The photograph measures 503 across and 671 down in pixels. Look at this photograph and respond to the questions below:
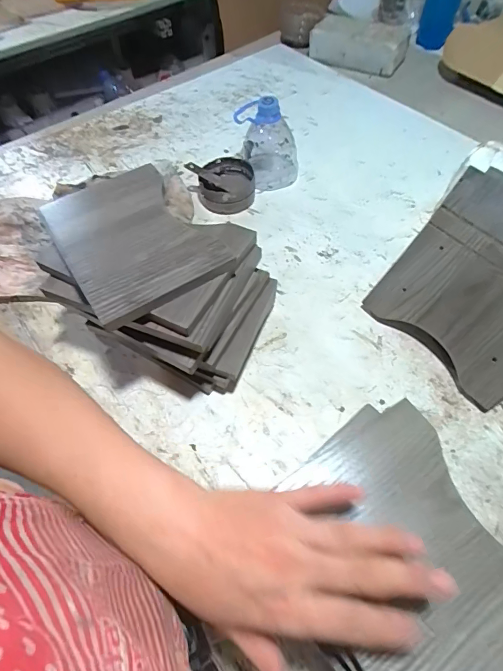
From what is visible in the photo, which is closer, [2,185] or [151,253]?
[151,253]

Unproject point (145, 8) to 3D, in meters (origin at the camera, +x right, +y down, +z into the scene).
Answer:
(-0.383, -1.178, 1.382)

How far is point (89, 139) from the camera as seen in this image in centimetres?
77.4

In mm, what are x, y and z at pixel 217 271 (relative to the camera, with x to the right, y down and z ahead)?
(-34, -64, 388)

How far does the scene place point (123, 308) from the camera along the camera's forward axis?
0.353 m

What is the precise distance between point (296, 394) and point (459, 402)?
19.0 centimetres

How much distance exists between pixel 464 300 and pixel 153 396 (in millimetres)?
383

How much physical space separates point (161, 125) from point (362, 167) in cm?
42.2

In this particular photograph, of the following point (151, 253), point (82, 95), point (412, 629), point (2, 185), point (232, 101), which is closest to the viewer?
point (412, 629)

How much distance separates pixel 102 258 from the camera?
1.289 feet

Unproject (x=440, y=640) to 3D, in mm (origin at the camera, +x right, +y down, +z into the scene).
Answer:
(114, 184, 232)

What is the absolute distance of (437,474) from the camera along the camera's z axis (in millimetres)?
285

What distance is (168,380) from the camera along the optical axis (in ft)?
1.542

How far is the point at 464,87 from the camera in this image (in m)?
0.844

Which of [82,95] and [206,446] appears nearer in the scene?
[206,446]

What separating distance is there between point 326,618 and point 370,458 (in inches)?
4.57

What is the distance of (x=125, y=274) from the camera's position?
379mm

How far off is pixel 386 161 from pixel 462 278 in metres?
0.348

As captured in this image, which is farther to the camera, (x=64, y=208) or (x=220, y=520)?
(x=64, y=208)

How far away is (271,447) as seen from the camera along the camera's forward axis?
0.424m

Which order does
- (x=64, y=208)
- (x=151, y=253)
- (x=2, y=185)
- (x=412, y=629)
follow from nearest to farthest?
(x=412, y=629) → (x=151, y=253) → (x=64, y=208) → (x=2, y=185)

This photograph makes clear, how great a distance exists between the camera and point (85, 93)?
1.719 meters

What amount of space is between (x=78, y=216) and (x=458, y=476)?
50.1 centimetres
